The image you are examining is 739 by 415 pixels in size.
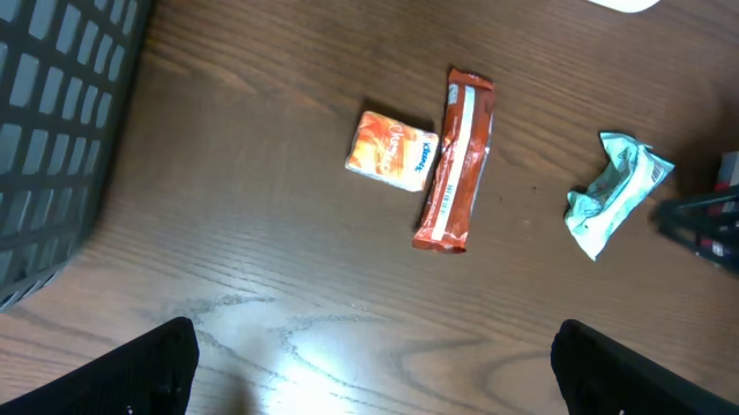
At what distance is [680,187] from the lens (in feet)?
1.35

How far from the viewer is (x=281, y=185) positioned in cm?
35.2

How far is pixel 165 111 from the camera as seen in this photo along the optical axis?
0.33 metres

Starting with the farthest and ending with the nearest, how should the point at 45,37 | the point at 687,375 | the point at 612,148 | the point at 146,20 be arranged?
the point at 687,375 > the point at 612,148 > the point at 146,20 > the point at 45,37

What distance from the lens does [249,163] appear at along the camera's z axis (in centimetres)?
34.7

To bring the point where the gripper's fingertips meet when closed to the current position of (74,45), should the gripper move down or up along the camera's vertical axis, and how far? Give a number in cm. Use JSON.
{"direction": "up", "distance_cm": 13.5}

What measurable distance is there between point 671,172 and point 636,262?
0.11m

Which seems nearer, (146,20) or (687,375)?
(146,20)

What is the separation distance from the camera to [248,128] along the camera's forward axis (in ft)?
1.13

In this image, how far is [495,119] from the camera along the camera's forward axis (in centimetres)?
37.7

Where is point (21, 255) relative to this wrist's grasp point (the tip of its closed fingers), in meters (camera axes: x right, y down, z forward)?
(-0.221, -0.004, 0.139)

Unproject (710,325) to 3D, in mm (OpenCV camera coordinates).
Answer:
(389, 135, 427)

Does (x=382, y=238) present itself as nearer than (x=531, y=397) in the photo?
Yes

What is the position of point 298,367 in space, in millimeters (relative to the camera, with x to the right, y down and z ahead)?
(-72, 155, 364)

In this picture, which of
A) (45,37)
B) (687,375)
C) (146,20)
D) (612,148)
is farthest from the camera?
(687,375)

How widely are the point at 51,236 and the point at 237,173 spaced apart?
0.14 meters

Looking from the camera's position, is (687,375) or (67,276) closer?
(67,276)

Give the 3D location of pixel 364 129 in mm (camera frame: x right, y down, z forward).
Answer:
(-7, -69, 329)

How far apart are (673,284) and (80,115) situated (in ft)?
1.92

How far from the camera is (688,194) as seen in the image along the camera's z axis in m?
0.41

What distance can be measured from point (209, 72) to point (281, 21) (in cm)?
8.0

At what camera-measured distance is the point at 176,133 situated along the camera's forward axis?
0.34m

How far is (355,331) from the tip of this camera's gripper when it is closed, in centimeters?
28.9

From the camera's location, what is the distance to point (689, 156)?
41.0 cm

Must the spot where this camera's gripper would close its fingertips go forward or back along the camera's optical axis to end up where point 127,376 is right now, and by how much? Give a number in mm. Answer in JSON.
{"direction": "back", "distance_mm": 23}

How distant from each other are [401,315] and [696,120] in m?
0.39

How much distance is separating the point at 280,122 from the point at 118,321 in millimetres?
235
